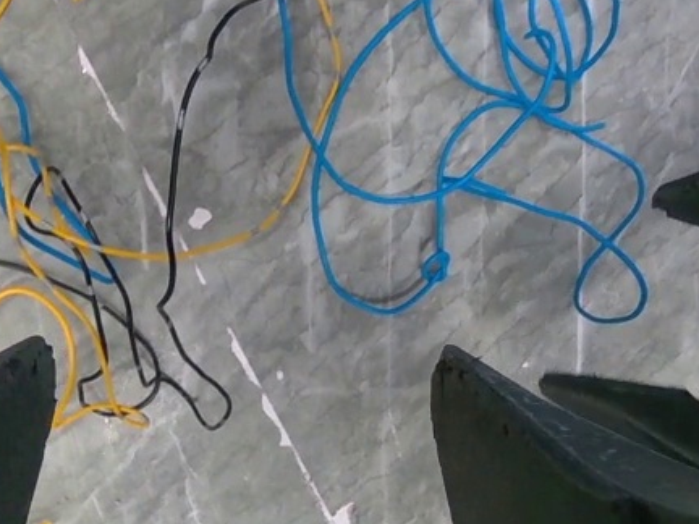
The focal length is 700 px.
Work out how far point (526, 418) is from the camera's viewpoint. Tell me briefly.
Looks like 0.103 m.

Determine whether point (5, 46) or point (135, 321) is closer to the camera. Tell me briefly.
Pretty sure it's point (5, 46).

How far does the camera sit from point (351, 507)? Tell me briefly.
Its depth is about 0.260 m.

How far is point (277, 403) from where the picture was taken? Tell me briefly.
Close to 0.241 m.

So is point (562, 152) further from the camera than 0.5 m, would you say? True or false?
false

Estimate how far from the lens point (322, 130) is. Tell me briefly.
About 0.226 m from the camera.

